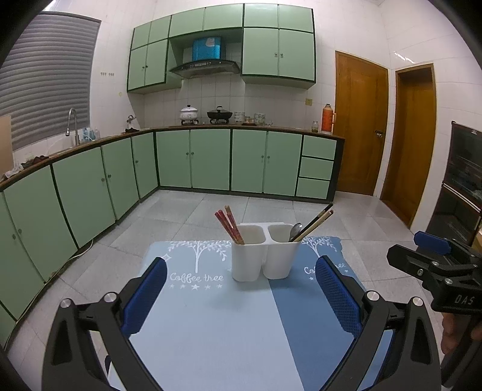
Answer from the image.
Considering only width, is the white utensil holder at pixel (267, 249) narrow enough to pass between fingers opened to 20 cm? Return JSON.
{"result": true}
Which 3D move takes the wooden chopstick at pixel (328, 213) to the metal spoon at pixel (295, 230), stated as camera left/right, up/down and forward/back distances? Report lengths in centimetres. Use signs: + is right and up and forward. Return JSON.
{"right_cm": -3.6, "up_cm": -4.2, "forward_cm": 9.7}
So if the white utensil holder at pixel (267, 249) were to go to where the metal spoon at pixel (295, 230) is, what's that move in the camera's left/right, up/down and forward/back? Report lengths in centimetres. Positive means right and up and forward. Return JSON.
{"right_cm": 7.1, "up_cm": 3.3, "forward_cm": 3.7}
